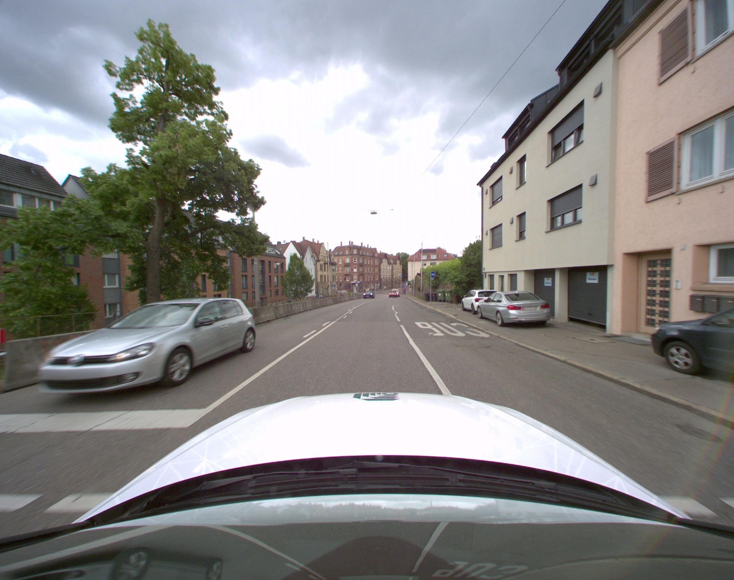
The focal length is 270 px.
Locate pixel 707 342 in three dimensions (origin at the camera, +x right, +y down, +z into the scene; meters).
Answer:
(5.50, 0.88, 4.51)

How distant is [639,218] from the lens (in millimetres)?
7818

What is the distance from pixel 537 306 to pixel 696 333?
5.91 m

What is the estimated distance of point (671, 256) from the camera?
6.88 metres

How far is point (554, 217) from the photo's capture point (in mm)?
12164

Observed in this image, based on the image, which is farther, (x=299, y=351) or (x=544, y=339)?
(x=544, y=339)

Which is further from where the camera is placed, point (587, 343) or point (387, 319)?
point (387, 319)

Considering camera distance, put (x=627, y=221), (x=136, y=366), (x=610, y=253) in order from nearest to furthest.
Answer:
(x=136, y=366)
(x=627, y=221)
(x=610, y=253)

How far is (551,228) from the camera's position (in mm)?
11760

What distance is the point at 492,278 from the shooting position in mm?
19578

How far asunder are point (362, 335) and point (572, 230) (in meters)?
8.86

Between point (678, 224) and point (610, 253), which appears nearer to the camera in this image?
point (678, 224)

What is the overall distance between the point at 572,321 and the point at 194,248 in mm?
18718

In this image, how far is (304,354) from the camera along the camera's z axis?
6377 millimetres

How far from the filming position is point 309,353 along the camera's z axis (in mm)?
6386

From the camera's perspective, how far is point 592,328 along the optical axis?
9504 mm

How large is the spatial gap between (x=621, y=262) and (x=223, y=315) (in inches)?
446

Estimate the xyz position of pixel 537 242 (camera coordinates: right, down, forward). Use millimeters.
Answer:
(7811, -2157, 13012)

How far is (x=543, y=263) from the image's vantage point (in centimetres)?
1243

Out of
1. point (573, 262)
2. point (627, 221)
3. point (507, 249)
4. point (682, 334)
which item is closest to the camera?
point (682, 334)

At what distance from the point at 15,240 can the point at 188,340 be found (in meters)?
9.10

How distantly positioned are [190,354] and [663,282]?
37.9 feet

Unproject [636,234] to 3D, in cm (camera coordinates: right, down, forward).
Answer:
(760, -154, 790)
